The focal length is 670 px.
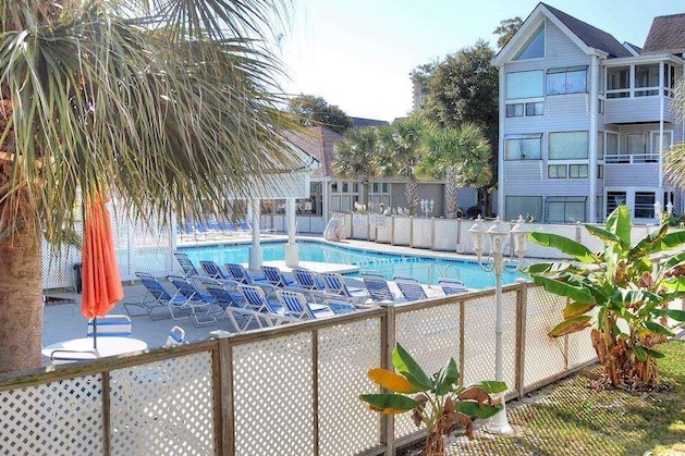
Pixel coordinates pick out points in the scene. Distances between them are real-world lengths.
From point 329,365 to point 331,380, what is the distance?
0.15 meters

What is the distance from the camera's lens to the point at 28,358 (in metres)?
5.16

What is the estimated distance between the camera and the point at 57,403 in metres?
4.12

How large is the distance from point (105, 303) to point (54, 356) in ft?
5.75

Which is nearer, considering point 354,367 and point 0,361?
point 0,361

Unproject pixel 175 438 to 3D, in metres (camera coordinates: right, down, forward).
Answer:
(-1.17, 1.48, 4.74)

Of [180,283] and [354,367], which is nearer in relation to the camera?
[354,367]

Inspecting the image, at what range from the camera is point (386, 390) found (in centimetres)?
613

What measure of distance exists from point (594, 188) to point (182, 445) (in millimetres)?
30534

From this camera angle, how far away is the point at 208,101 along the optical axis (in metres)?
4.49

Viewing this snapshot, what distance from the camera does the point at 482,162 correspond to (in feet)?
108

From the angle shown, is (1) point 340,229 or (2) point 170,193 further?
(1) point 340,229

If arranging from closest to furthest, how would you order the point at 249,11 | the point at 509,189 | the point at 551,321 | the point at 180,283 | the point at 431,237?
the point at 249,11 → the point at 551,321 → the point at 180,283 → the point at 431,237 → the point at 509,189

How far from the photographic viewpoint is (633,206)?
32.3 metres

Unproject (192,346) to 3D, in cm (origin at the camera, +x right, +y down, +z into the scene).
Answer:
(-107, 84, 478)

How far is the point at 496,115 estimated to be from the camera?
40.3 metres

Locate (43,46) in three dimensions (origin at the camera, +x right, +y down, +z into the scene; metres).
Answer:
(-1.67, -1.02, 3.76)

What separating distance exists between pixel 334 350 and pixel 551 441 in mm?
2642

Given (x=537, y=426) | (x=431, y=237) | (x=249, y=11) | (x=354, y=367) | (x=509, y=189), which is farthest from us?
(x=509, y=189)

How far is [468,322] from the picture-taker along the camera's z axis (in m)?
7.27

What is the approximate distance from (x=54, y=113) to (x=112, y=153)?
0.39 meters

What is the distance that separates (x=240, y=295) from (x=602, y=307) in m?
6.83

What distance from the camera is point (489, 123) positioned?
1597 inches
